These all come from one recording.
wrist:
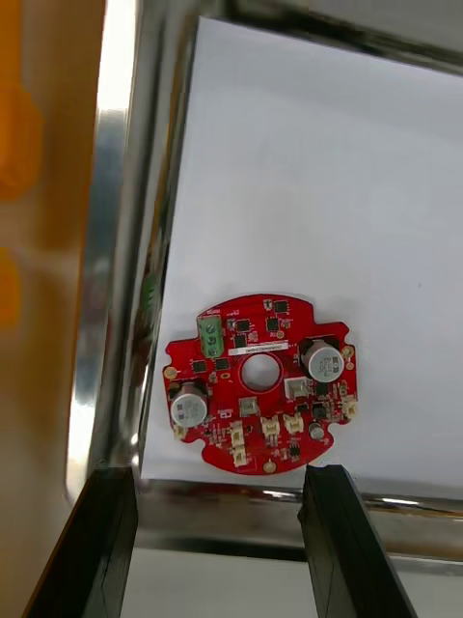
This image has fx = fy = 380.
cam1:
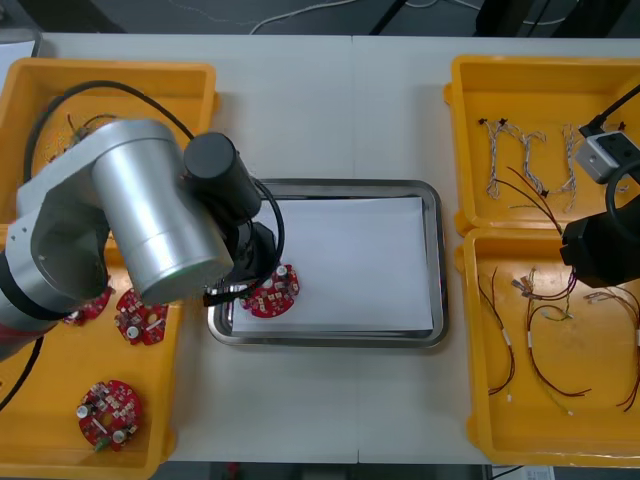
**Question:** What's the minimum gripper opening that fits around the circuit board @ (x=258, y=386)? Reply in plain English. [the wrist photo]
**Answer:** Close to 9.1 cm.

